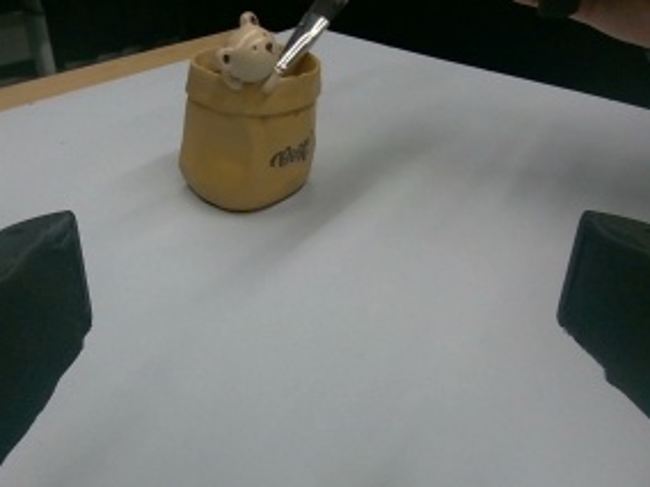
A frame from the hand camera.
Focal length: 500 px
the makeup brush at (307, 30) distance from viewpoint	29.7 centimeters.
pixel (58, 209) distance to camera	27.9 centimeters.
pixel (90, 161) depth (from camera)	32.8 centimeters.
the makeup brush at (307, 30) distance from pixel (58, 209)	18.1 centimeters.
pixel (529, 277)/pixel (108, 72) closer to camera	Pixel (529, 277).
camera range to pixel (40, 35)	162.8 centimeters.
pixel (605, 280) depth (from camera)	8.0 centimeters.
